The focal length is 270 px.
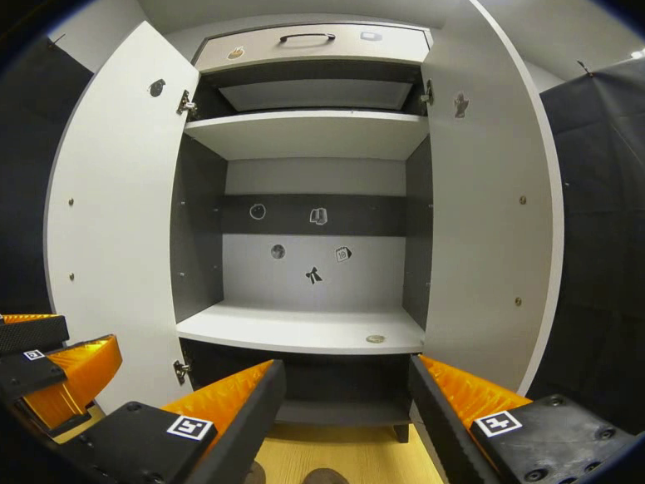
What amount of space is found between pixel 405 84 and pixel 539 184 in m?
0.50

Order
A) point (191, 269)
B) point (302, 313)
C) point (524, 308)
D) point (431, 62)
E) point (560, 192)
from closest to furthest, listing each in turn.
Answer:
point (560, 192)
point (524, 308)
point (431, 62)
point (191, 269)
point (302, 313)

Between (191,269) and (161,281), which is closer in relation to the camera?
(161,281)

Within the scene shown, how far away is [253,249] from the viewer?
0.72 meters

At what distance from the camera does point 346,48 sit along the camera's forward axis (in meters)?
0.38

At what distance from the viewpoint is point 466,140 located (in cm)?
27.4

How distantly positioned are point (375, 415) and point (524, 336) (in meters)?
0.41

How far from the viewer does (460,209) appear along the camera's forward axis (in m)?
0.31

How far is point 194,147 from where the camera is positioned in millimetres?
490

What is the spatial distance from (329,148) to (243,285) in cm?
47.8

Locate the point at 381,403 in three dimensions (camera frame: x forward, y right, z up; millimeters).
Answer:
(463, 119, -393)

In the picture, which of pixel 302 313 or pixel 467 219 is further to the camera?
pixel 302 313

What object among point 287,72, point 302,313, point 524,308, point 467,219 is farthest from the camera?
point 302,313

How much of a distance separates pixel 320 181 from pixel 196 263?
0.40m

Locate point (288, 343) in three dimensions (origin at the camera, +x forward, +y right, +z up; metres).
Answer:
(0.428, -0.060, -0.199)

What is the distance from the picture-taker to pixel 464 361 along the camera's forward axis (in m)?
0.26

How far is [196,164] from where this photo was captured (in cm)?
51.7

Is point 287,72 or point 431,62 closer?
point 431,62

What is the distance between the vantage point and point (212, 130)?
452 mm

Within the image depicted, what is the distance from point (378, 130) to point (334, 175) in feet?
0.82

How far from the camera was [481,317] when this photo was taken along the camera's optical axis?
0.24 metres

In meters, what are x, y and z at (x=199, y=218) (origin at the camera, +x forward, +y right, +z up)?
(0.562, -0.283, 0.061)

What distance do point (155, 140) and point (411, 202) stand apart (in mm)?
580
